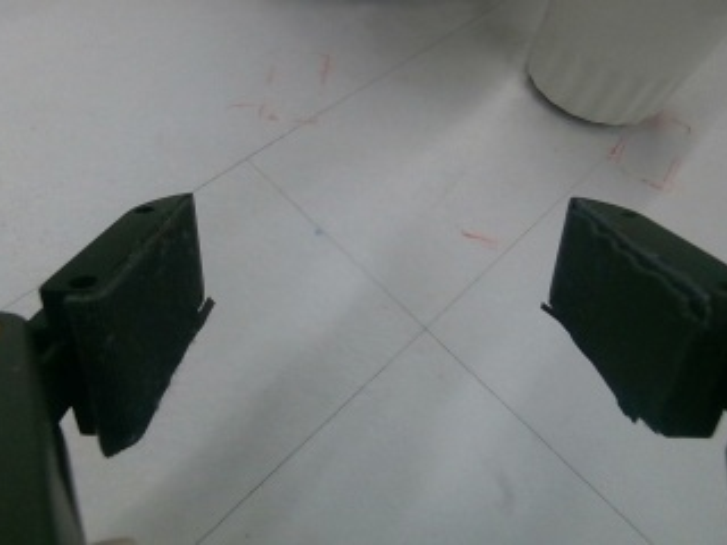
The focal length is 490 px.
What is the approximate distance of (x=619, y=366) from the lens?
8.6 centimetres

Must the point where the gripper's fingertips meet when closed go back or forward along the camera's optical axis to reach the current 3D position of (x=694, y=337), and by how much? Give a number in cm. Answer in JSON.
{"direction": "back", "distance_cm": 3.7}

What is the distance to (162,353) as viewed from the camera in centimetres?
8.8

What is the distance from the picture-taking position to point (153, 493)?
0.420 feet

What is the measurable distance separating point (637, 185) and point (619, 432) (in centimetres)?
10.2

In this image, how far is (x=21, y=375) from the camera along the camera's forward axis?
0.201 ft

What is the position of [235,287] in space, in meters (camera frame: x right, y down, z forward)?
(-0.042, 0.005, 0.160)

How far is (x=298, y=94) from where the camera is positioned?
206mm

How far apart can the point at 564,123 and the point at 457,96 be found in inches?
1.85

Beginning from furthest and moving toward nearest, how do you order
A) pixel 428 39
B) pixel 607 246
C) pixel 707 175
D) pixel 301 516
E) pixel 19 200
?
pixel 428 39 > pixel 707 175 > pixel 19 200 > pixel 301 516 > pixel 607 246

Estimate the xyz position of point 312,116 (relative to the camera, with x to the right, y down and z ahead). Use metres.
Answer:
(-0.021, -0.063, 0.200)

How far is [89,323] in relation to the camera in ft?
0.230

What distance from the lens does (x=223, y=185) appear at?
0.179 metres

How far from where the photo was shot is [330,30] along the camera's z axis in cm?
22.7

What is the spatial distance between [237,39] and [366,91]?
6.4 centimetres

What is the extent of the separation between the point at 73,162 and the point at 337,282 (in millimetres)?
108

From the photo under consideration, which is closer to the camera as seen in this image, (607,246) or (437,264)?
(607,246)

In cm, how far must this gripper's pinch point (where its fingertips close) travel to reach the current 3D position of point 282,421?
6.3

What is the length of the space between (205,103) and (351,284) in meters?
0.100

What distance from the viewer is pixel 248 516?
128 mm

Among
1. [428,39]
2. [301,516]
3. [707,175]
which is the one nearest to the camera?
[301,516]

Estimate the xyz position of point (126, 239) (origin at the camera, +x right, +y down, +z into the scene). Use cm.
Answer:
(-4.1, -0.6, 8.4)

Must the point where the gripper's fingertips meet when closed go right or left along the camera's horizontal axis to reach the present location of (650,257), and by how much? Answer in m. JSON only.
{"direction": "right", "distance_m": 0.044}

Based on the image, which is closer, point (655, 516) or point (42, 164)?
point (655, 516)

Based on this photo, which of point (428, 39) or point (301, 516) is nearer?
point (301, 516)

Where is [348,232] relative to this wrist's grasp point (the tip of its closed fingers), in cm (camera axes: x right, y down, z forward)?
(-0.6, -1.0, 6.8)

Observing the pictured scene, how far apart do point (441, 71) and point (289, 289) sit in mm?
127
